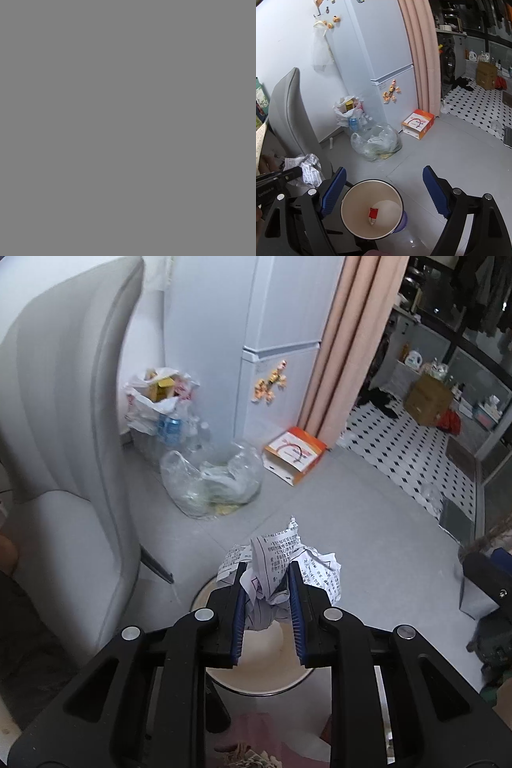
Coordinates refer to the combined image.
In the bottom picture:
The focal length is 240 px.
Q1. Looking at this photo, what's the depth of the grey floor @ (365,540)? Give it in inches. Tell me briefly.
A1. The grey floor @ (365,540) sits 39.0 in from the camera.

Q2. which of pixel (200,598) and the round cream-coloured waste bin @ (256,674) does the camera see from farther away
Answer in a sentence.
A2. Between the round cream-coloured waste bin @ (256,674) and pixel (200,598), the one that lies farther from the camera is the round cream-coloured waste bin @ (256,674).

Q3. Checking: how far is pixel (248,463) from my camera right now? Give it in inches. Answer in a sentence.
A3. The estimated depth of pixel (248,463) from the camera is 31.2 in.

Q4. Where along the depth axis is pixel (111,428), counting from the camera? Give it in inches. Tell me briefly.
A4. Pixel (111,428) lies at roughly 8.6 in from the camera.

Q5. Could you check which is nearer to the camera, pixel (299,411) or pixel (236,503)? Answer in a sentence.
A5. Measured from the camera, the closer of pixel (299,411) and pixel (236,503) is pixel (236,503).

